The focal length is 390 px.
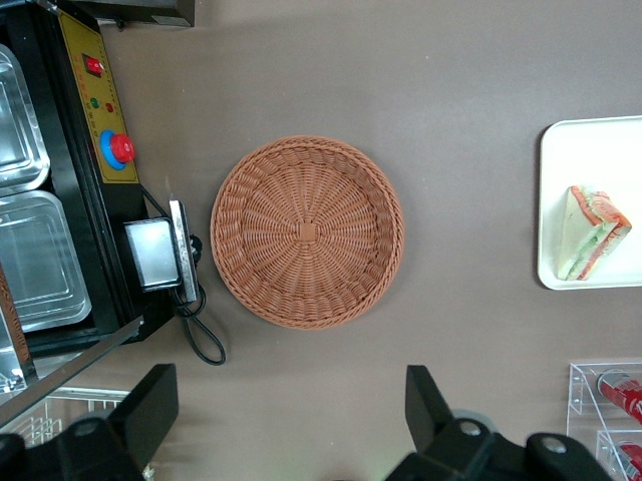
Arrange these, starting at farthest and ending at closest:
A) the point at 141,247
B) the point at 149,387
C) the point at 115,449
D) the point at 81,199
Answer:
1. the point at 141,247
2. the point at 81,199
3. the point at 149,387
4. the point at 115,449

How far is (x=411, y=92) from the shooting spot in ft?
1.955

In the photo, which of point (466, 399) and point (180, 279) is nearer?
point (180, 279)

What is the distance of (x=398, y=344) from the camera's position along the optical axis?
0.662m

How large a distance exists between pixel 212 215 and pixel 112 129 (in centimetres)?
19.2

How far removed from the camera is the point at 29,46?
48.1 cm

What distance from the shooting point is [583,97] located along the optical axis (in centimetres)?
58.6

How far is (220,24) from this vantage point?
1.946 feet

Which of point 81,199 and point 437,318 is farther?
point 437,318

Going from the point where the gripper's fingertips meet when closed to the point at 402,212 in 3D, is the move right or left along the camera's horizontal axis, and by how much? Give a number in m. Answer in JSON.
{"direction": "right", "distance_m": 0.127}

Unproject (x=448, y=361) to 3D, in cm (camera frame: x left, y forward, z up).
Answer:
(-21.4, 66.2, -19.7)

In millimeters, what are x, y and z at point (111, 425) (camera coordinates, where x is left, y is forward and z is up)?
(61, 111, -52)

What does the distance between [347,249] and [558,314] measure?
36.7 cm

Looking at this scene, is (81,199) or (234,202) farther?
(234,202)

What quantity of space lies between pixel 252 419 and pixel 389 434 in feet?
0.812

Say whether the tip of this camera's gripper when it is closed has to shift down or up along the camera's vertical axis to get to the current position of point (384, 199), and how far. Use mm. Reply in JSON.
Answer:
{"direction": "up", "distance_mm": 120}

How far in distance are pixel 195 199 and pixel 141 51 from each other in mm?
242

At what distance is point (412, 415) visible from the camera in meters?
0.135

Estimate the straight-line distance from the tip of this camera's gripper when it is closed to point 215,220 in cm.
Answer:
45.7

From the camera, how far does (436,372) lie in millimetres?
667

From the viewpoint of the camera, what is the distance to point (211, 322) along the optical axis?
0.671 meters

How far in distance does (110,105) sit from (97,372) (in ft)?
1.519

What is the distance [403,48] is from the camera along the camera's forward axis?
23.10 inches

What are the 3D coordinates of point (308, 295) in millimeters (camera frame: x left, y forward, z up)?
(25, 639, -81)

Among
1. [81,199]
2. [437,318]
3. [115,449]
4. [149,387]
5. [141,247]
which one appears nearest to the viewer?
[115,449]

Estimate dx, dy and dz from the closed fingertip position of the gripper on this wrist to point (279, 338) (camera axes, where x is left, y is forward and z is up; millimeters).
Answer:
(64, 507, -107)
